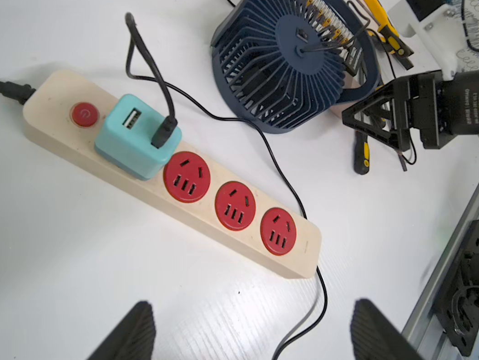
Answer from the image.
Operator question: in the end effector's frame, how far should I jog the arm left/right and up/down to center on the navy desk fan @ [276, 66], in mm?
20 mm to the right and 21 mm up
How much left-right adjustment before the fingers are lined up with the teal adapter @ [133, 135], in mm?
67 mm to the left
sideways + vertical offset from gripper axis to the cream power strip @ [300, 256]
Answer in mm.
40 mm to the right and 113 mm down
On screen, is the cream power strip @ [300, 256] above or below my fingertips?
above
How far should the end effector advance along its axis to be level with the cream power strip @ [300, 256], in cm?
13.3 cm
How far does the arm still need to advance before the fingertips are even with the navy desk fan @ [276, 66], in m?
0.213 m
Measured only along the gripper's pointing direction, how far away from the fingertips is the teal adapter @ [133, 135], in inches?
3.7 in
